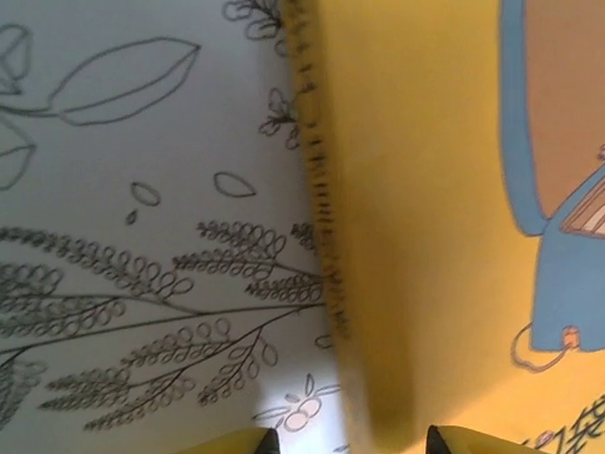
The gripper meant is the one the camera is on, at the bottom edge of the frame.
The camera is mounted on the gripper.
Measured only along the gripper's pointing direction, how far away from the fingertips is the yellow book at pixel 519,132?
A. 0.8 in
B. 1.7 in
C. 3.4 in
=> A. 0.8 in
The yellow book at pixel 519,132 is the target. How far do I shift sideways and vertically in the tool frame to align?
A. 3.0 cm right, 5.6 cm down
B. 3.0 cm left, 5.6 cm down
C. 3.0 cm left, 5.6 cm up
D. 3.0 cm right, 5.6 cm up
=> D. 3.0 cm right, 5.6 cm up
